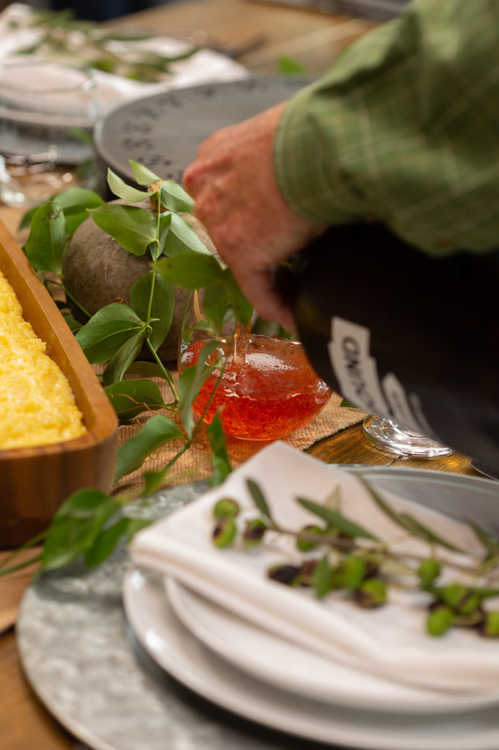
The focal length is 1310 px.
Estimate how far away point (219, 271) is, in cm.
71.5
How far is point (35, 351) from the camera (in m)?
0.744
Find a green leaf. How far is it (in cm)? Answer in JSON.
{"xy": [407, 521], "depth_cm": 61.3}
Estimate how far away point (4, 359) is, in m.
0.736
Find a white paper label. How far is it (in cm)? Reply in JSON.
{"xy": [368, 376], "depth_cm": 64.8}
